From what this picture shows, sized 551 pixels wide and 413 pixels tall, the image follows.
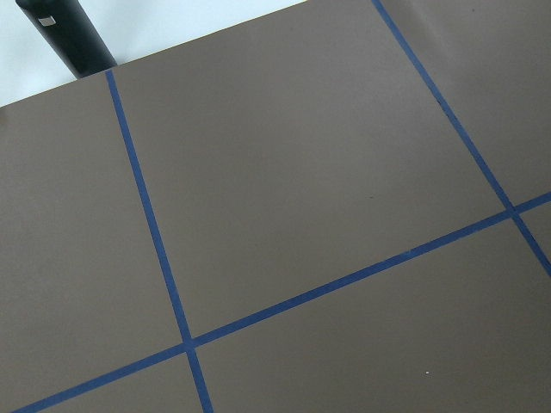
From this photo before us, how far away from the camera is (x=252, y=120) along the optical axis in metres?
0.530

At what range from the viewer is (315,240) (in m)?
0.469

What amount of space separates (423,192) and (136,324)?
367 millimetres

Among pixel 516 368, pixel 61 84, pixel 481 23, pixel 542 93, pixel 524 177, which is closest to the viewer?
pixel 516 368

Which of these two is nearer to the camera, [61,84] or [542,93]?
[542,93]

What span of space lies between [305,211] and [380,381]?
20.2 centimetres

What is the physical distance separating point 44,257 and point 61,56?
1.034ft

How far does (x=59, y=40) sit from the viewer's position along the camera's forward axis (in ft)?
1.883

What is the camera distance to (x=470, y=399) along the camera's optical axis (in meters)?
0.401

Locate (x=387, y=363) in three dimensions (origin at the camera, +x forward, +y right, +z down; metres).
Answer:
(0.419, 0.117, 0.162)

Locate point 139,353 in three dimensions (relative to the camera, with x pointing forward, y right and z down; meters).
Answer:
(0.437, -0.149, 0.158)

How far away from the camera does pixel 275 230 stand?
0.477 metres

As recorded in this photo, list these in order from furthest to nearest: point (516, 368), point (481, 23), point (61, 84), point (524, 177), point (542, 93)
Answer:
point (61, 84)
point (481, 23)
point (542, 93)
point (524, 177)
point (516, 368)

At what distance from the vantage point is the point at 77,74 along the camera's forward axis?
2.101ft

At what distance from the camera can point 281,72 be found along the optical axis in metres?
0.553

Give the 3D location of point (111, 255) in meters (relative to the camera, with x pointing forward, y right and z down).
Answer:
(0.477, -0.196, 0.056)

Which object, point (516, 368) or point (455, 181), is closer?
point (516, 368)

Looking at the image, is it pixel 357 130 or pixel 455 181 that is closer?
pixel 455 181

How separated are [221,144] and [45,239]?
0.805 feet

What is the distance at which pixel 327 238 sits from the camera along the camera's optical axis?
469 mm

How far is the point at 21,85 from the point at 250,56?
370 mm

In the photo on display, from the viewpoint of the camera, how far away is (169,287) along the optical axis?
0.460 metres

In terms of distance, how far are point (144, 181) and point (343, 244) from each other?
0.261 meters
